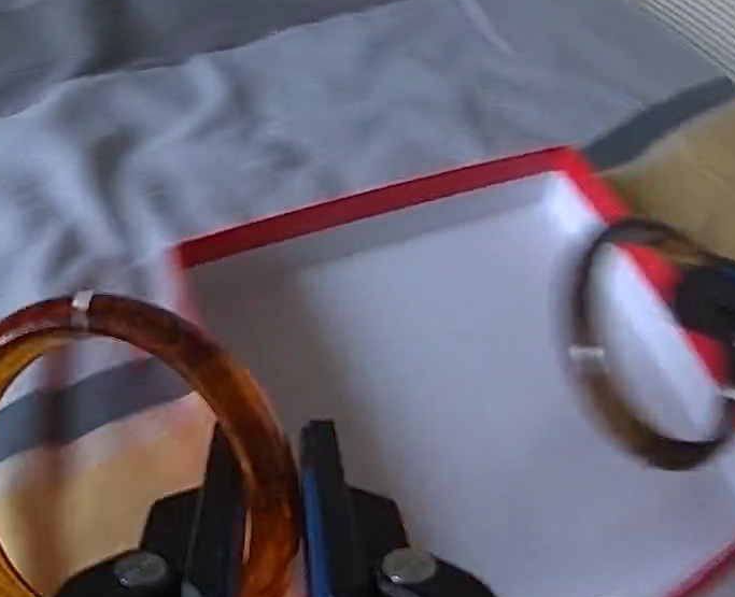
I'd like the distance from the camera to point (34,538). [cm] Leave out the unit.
20.6
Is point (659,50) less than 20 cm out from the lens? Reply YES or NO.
NO
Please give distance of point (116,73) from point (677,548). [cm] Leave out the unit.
38.6
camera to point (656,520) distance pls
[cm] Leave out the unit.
25.4
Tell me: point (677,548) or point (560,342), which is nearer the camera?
point (677,548)
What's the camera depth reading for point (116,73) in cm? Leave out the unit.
35.7
